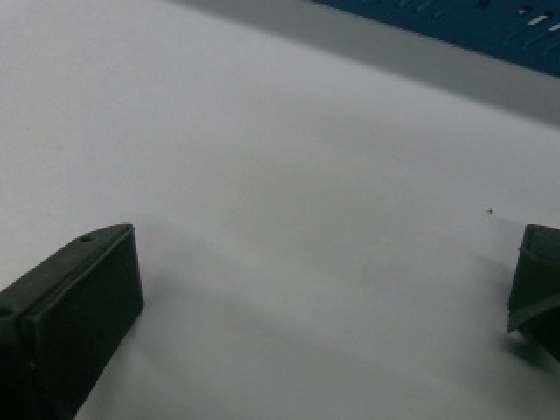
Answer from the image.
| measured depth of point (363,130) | 12.0 cm. |
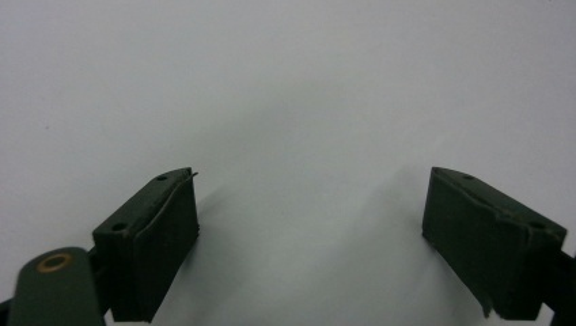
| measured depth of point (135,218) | 6.3 cm. |
